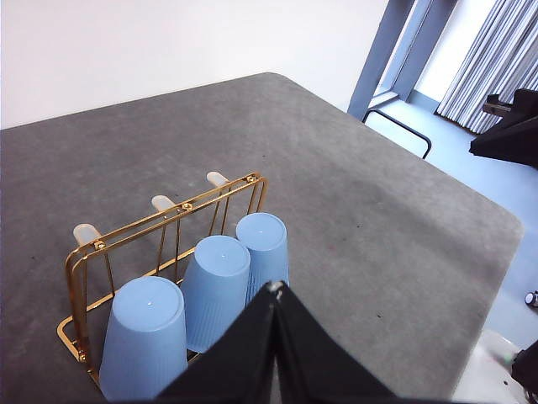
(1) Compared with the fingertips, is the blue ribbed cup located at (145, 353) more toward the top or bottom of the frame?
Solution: The blue ribbed cup located at (145, 353) is nearer the bottom of the frame than the fingertips.
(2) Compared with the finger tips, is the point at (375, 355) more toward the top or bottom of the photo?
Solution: The point at (375, 355) is closer to the bottom edge than the finger tips.
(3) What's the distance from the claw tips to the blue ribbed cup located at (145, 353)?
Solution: It measures 233 millimeters.
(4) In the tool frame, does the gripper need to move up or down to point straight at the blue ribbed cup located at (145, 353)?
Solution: Shift down.
